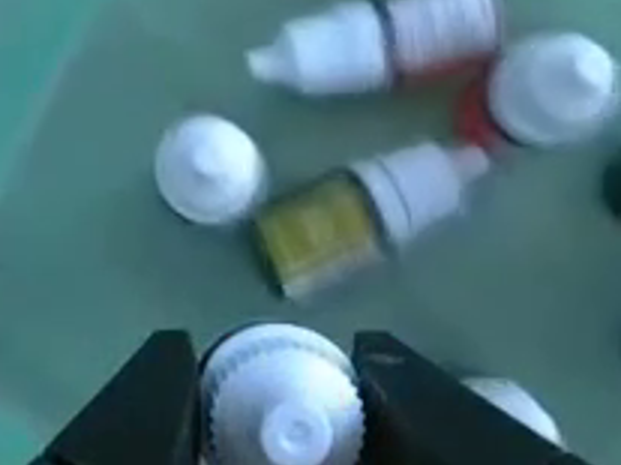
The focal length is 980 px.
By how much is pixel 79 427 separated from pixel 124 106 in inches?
5.09

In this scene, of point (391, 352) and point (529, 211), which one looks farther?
point (529, 211)

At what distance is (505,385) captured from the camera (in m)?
0.204

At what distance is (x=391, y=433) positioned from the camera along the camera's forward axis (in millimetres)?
85

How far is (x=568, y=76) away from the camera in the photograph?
0.557 ft

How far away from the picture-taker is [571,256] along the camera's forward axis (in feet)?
0.693

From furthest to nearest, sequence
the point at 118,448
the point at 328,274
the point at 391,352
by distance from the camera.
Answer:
the point at 328,274, the point at 391,352, the point at 118,448

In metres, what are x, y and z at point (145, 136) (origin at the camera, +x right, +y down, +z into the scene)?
(-0.035, -0.020, 0.200)

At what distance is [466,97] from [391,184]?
2.5cm

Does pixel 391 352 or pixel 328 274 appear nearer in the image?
pixel 391 352

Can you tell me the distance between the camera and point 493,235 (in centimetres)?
20.9

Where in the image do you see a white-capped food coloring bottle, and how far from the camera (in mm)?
(277, 406), 89 mm

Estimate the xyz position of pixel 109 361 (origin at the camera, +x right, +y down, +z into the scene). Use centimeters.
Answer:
(-4.1, 2.6, 19.7)

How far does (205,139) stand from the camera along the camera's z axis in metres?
0.162

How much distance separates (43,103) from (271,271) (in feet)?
0.193

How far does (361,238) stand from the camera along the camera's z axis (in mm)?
191

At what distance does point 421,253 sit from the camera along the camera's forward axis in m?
0.207
